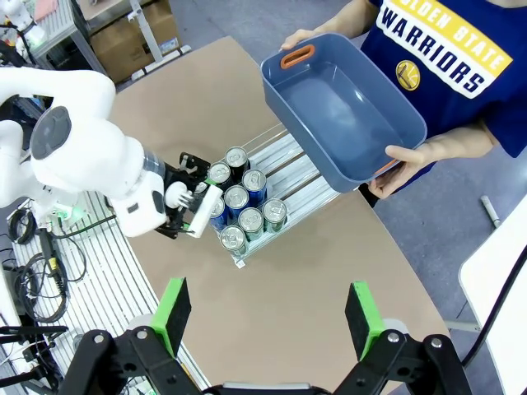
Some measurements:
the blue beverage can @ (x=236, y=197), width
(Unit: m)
That'd be about 0.048 m.
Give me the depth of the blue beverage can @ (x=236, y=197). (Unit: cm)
Looks like 61.9 cm.
